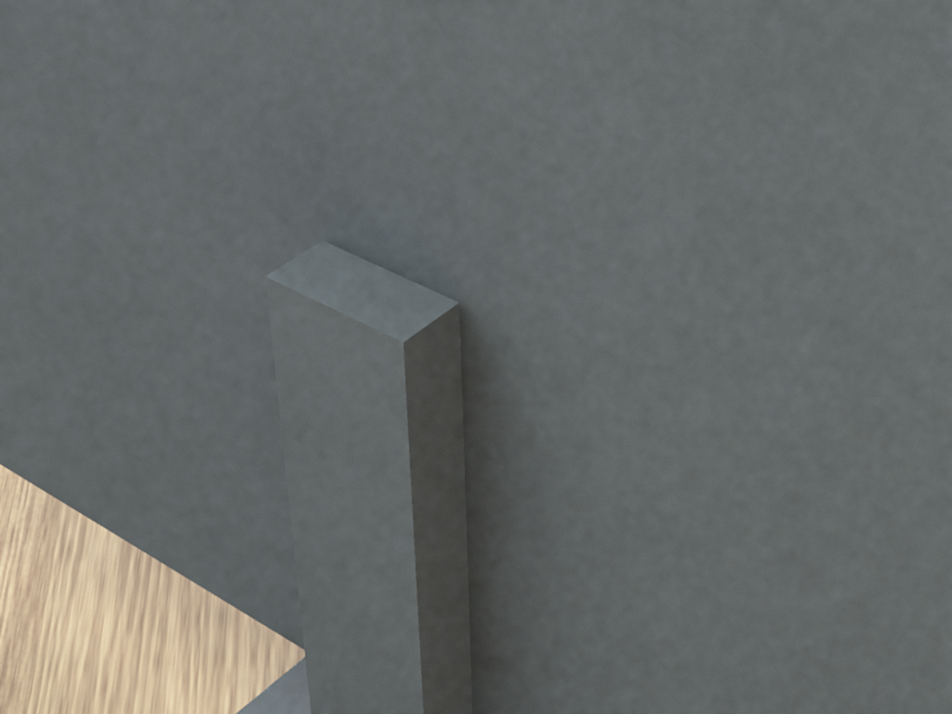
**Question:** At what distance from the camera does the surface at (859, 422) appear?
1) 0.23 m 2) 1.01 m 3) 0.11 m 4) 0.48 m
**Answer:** 4) 0.48 m

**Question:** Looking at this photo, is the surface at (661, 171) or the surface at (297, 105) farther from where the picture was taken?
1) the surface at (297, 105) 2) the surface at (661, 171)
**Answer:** 1) the surface at (297, 105)

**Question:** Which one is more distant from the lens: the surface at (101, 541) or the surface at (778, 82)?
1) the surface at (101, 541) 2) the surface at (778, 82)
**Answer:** 1) the surface at (101, 541)

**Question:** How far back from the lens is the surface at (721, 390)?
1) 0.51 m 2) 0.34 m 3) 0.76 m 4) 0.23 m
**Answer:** 1) 0.51 m

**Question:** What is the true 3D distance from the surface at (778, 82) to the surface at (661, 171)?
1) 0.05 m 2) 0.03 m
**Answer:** 1) 0.05 m

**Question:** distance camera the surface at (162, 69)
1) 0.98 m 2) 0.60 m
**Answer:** 2) 0.60 m

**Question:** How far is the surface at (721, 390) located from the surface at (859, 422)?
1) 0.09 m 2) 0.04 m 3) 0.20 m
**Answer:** 2) 0.04 m

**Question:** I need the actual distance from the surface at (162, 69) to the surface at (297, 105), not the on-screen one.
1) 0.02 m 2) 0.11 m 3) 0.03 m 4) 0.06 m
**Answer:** 4) 0.06 m

